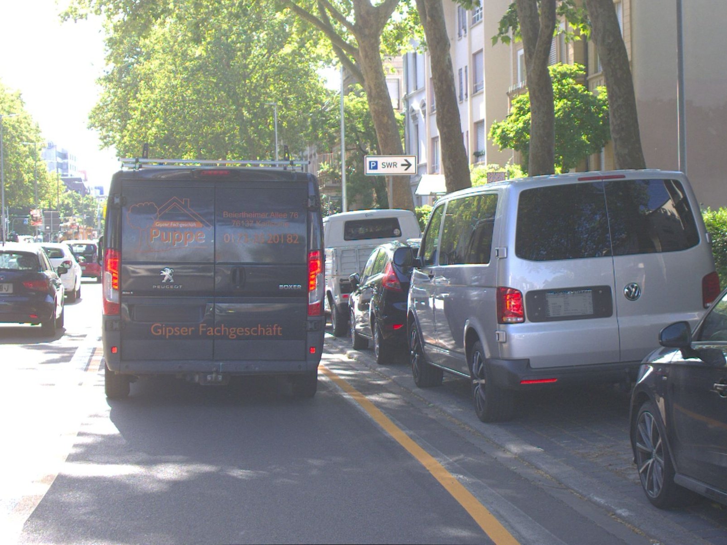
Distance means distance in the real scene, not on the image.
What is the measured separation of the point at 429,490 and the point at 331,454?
1.58 meters

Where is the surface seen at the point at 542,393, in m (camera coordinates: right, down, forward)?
(1.35, 0.90, 11.78)

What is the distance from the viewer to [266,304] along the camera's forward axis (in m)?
13.7

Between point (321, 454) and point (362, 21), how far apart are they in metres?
26.6

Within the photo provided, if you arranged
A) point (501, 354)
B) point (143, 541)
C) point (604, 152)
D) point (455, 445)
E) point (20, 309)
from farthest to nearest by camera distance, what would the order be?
point (604, 152)
point (20, 309)
point (501, 354)
point (455, 445)
point (143, 541)

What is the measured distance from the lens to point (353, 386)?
16.2 metres

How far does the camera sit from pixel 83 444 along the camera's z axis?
455 inches

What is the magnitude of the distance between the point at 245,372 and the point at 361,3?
28211mm

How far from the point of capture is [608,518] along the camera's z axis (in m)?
8.69

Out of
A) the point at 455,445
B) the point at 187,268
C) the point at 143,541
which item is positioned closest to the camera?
the point at 143,541

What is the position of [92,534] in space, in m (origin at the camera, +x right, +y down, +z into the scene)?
(-1.41, 1.35, 8.09)

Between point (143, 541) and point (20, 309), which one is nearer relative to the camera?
point (143, 541)

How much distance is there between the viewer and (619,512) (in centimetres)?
867

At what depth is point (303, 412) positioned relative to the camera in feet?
45.8

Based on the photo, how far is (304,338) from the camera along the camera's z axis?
13.8 m

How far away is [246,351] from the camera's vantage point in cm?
1371

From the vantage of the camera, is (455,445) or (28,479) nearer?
(28,479)

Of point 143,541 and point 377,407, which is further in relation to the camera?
point 377,407

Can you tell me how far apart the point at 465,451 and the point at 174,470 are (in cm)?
222

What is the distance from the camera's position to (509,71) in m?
61.0

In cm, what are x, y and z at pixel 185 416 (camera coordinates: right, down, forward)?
(-154, 123, 1341)

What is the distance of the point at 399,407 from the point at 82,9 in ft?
81.3

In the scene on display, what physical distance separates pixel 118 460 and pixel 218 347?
3074mm
